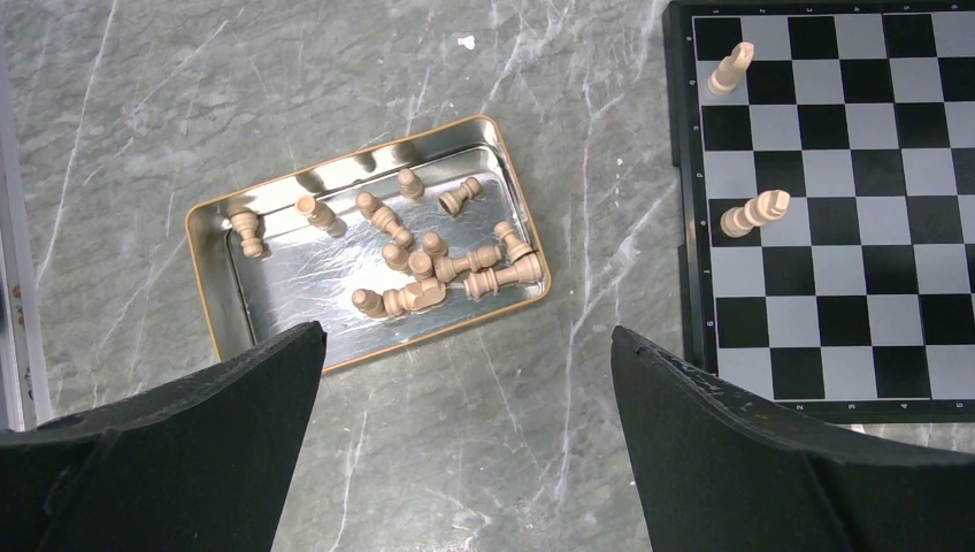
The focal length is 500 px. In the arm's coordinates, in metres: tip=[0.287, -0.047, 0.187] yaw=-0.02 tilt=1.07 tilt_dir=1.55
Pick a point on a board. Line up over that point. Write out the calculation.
Board: pixel (830, 319)
Where the gripper would land: (478, 355)
Gap right in the picture ≈ 0.219 m
Gap up in the picture ≈ 0.022 m
Picture right, in the arm's axes = (cos(yaw), sin(yaw)) = (cos(-0.02), sin(-0.02)) = (1.000, -0.020)
Picture up, in the arm's axes = (-sin(yaw), cos(yaw)) = (0.020, 1.000)
Move = gap right × picture right + gap up × picture up = 0.219 × (1.000, -0.020) + 0.022 × (0.020, 1.000) = (0.219, 0.018) m
Target = tip + move = (0.287, -0.047) + (0.219, 0.018) = (0.506, -0.029) m
Distance to move = √(0.219² + 0.018²) = 0.220 m
Lined up before the move (within 0.02 m)? 0.220 ≥ 0.02, so no
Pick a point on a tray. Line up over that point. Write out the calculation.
Tray: pixel (273, 292)
Where the gripper would land: (478, 355)
Gap right in the picture ≈ -0.135 m
Gap up in the picture ≈ 0.038 m
Picture right, in the arm's axes = (cos(yaw), sin(yaw)) = (cos(-0.02), sin(-0.02)) = (1.000, -0.020)
Picture up, in the arm's axes = (-sin(yaw), cos(yaw)) = (0.020, 1.000)
Move = gap right × picture right + gap up × picture up = -0.135 × (1.000, -0.020) + 0.038 × (0.020, 1.000) = (-0.134, 0.041) m
Target = tip + move = (0.287, -0.047) + (-0.134, 0.041) = (0.153, -0.006) m
Distance to move = √((-0.134)² + 0.041²) = 0.140 m
Lined up before the move (within 0.02 m)? 0.140 ≥ 0.02, so no
